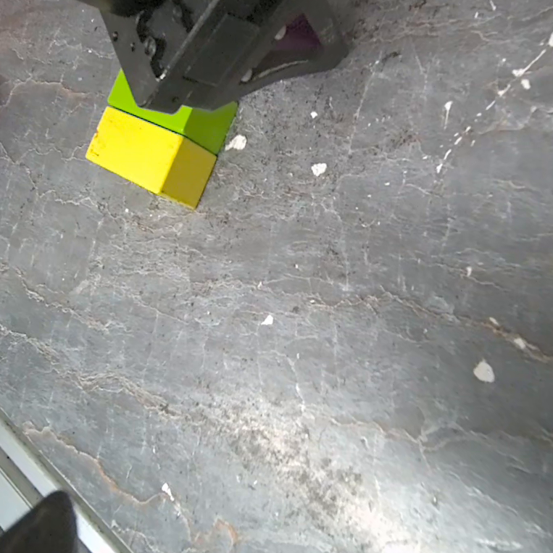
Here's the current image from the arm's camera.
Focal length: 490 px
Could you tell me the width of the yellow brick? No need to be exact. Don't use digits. three centimetres
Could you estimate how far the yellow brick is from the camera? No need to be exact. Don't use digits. twenty-five centimetres
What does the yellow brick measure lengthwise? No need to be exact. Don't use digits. six centimetres
